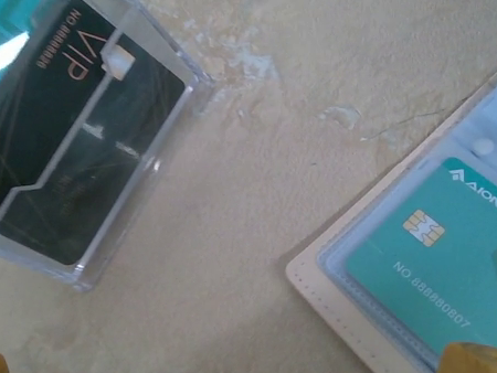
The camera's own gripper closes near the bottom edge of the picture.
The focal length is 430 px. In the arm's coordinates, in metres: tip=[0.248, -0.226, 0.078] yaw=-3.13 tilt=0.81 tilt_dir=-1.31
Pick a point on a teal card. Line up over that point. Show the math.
Teal card: at (464, 264)
Going straight down, the gripper lands at: (263, 362)
Error right in the image ≈ 0.067 m
Error up in the image ≈ 0.029 m
Image right, in the arm's axes = (cos(yaw), sin(yaw)) = (cos(-3.13), sin(-3.13)) = (-1.000, -0.012)
Image up, in the arm's axes = (-sin(yaw), cos(yaw)) = (0.012, -1.000)
Move = error right · image right + error up · image up = 0.067 · (-1.000, -0.012) + 0.029 · (0.012, -1.000) = (-0.067, -0.030) m
New position = tip + move = (0.248, -0.226) + (-0.067, -0.030) = (0.181, -0.256) m
Distance to move = √((-0.067)² + (-0.030)²) = 0.073 m
Lined up already (within 0.02 m)? 0.073 ≥ 0.02, so no
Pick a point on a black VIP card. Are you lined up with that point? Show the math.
Black VIP card: at (10, 145)
Going straight down, the gripper lands at: (263, 362)
Error right in the image ≈ -0.081 m
Error up in the image ≈ 0.072 m
Image right, in the arm's axes = (cos(yaw), sin(yaw)) = (cos(-3.13), sin(-3.13)) = (-1.000, -0.012)
Image up, in the arm's axes = (-sin(yaw), cos(yaw)) = (0.012, -1.000)
Move = error right · image right + error up · image up = -0.081 · (-1.000, -0.012) + 0.072 · (0.012, -1.000) = (0.082, -0.071) m
New position = tip + move = (0.248, -0.226) + (0.082, -0.071) = (0.330, -0.297) m
Distance to move = √(0.082² + (-0.071)²) = 0.108 m
Lined up (within 0.02 m)? 0.108 ≥ 0.02, so no
